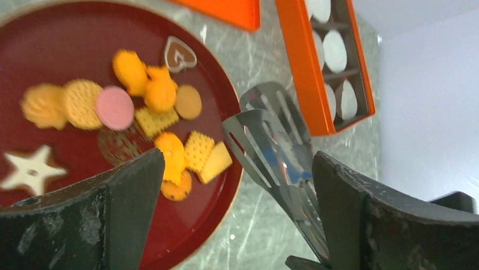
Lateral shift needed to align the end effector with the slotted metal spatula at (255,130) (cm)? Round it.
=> It comes to 1 centimetre right.
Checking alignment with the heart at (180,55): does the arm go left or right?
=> Should be left.
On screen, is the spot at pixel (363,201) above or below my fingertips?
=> In the image, the spot at pixel (363,201) is below the fingertips.
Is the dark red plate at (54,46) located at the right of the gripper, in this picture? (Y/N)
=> N.
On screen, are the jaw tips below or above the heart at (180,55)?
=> The jaw tips appear below the heart at (180,55) in the picture.
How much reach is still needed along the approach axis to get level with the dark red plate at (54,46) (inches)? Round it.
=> 6 inches ahead.
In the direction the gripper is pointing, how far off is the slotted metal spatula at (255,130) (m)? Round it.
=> 0.02 metres or so.
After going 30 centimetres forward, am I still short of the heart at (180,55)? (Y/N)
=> N.
